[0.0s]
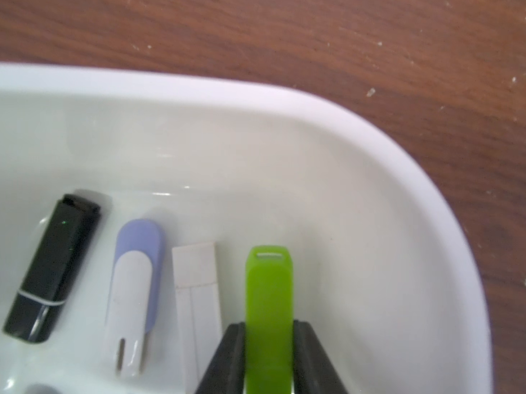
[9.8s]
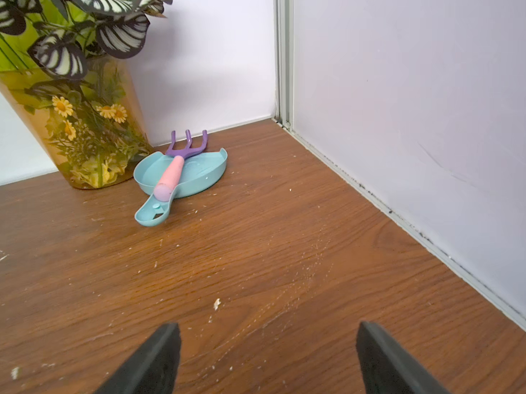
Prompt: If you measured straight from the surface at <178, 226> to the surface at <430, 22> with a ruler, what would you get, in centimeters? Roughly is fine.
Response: 36cm

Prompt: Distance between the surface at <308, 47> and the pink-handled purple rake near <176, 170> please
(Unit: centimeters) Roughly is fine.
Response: 33cm

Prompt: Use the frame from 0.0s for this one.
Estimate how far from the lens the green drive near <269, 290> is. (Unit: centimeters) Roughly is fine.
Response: 8cm

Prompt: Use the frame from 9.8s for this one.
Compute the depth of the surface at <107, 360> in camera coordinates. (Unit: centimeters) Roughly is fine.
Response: 20cm

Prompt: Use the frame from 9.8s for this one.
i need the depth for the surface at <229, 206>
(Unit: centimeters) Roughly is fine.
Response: 35cm

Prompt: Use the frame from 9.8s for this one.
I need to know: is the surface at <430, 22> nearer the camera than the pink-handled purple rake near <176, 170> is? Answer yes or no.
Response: Yes

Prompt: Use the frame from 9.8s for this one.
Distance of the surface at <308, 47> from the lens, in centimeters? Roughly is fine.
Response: 47cm

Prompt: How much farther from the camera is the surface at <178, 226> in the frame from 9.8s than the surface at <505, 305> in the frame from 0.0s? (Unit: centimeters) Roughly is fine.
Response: 20cm

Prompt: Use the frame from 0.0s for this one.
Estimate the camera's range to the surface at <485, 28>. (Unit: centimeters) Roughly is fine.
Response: 14cm

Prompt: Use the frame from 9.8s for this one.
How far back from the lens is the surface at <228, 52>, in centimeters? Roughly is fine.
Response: 50cm

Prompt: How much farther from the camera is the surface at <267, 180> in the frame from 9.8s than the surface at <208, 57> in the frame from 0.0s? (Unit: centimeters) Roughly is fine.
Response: 27cm

